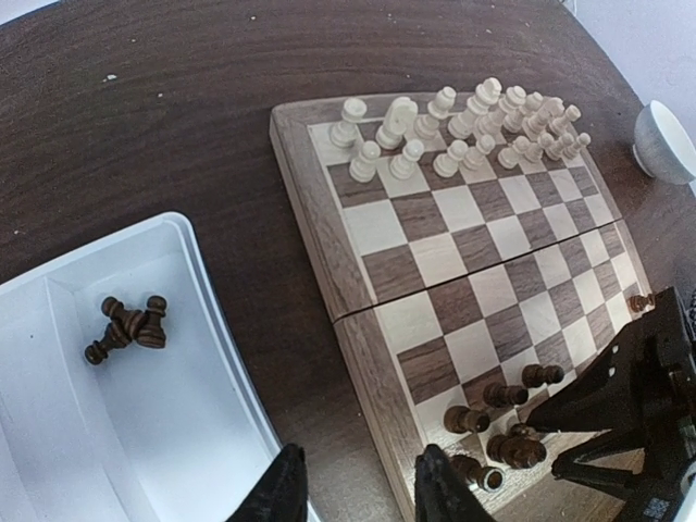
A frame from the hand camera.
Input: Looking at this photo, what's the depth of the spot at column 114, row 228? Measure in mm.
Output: 192 mm.
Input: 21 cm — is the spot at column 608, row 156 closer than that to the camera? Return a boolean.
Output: False
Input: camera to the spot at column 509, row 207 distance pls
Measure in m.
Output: 0.243 m.
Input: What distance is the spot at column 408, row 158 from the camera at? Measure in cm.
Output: 20.8 cm.
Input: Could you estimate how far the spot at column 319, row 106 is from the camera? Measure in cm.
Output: 22.8 cm.
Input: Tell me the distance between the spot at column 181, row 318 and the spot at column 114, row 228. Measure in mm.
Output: 74 mm.
